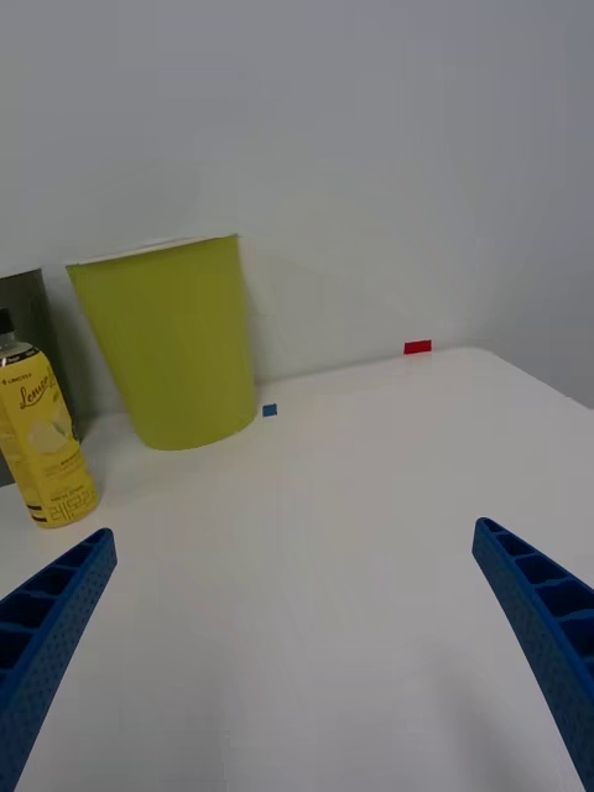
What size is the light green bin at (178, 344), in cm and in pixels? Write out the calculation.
True size ≈ 22.6 cm
Edges: (151, 251), (188, 447)
Size in the image = √((188 − 151)² + (447 − 251)²) = 199 px
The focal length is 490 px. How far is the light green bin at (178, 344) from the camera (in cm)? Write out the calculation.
Distance from the camera = focal length × true size / size in the image = 490 × 22.6 / 199 = 55.6 cm
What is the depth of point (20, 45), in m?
0.535
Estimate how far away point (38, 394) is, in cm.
42.2
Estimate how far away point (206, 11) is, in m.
0.542
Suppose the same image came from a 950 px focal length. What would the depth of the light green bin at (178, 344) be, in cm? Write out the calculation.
Distance from the camera = focal length × true size / size in the image = 950 × 22.6 / 199 = 107.9 cm
